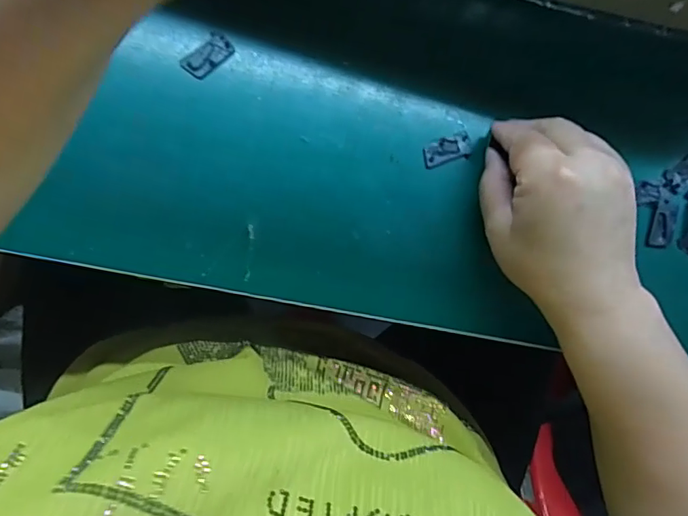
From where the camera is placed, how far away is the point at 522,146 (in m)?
0.289

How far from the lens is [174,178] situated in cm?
33.0

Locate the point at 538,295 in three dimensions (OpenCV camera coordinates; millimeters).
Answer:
(114, 22, 295)

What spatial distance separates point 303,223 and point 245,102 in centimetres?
9.1

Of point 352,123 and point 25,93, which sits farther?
point 352,123

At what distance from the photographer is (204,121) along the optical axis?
33.5 cm

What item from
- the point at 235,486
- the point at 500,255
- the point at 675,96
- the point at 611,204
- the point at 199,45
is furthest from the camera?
the point at 675,96

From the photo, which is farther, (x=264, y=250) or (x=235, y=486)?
(x=264, y=250)

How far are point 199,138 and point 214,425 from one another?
195mm

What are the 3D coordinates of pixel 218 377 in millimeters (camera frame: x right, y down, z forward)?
(-70, 66, 280)

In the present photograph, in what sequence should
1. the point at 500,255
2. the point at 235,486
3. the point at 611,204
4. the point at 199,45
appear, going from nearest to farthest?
the point at 235,486 < the point at 611,204 < the point at 500,255 < the point at 199,45

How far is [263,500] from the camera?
0.650 feet

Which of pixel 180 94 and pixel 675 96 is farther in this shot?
pixel 675 96

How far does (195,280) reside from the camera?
0.328 meters

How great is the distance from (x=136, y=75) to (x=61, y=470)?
0.250 meters

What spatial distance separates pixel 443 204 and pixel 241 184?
0.452 ft

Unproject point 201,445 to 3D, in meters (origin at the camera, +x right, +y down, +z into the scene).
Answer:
(-0.055, 0.073, 0.195)

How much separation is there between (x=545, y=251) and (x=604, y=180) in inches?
1.88

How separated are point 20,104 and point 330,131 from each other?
0.203m

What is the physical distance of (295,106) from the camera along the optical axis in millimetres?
342

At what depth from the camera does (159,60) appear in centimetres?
33.3

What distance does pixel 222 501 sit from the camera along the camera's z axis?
187 mm

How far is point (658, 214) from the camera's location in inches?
14.11
